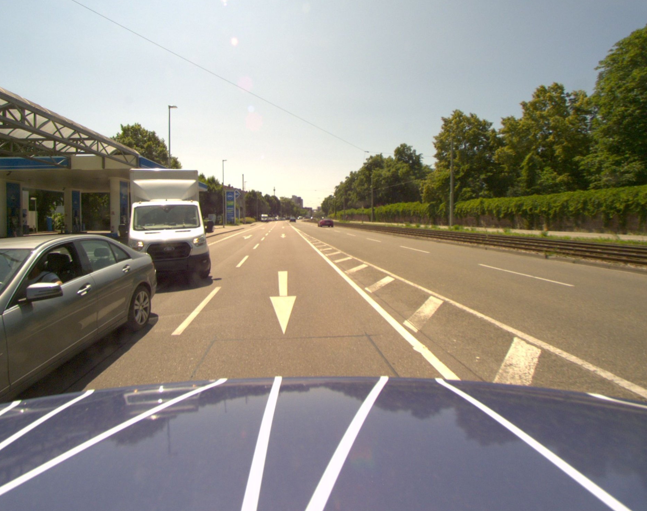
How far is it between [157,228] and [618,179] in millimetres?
28560

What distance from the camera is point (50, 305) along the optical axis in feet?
8.89

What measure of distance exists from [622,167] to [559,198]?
3.83 meters

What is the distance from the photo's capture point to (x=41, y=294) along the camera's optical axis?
286 cm

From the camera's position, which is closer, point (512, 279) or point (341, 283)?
point (341, 283)

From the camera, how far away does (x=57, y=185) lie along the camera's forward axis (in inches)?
1001

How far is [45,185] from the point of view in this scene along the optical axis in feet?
81.7

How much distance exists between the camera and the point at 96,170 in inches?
692

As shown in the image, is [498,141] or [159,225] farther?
[498,141]

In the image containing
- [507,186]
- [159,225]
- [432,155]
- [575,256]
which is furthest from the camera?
[432,155]

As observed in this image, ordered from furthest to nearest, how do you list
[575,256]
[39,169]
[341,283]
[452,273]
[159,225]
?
[39,169] > [575,256] > [452,273] > [159,225] > [341,283]

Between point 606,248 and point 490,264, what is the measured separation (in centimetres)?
929

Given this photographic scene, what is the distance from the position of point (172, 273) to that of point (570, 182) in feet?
136

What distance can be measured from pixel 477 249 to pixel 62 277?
626 inches

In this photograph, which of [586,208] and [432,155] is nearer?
[586,208]

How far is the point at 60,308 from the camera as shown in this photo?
2724mm

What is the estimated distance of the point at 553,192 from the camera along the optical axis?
104 ft

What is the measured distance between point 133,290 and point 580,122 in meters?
46.0

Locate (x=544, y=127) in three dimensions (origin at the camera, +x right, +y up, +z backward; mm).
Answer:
(23453, 14015, -36408)

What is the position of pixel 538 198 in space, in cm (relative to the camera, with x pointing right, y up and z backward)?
(1723, 489, -2820)

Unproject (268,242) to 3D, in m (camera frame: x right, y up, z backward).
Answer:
(-3.76, 0.88, -20.36)

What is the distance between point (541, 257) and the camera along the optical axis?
42.6ft

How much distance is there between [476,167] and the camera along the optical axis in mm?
40048
